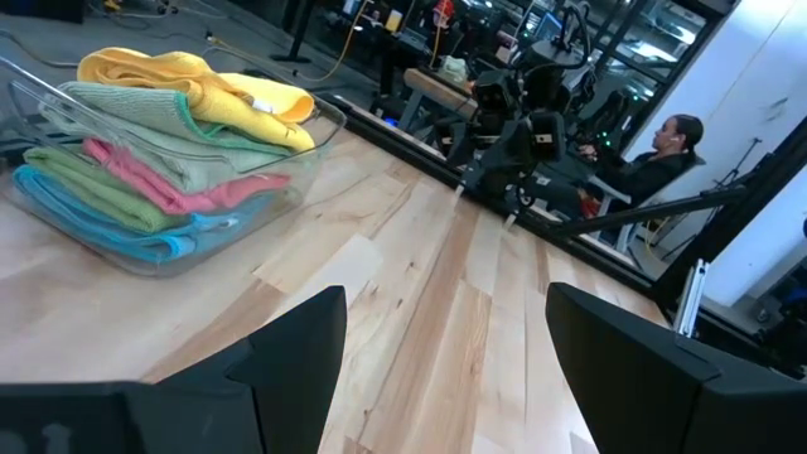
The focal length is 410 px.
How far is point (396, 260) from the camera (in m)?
0.458
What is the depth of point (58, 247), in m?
0.270
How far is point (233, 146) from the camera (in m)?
0.322
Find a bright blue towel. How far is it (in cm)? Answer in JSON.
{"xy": [211, 231], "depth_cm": 31.0}
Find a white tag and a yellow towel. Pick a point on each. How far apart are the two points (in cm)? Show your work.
White tag: pixel (259, 105), depth ~ 32.0 cm
Yellow towel: pixel (225, 95), depth ~ 30.0 cm
Offset across the image ~ 1.8 cm
Depth offset = 32.0 - 30.0 = 2.0 cm
Total distance = sqrt(offset across the image**2 + depth offset**2) = sqrt(1.8**2 + 2.0**2) = 2.7 cm
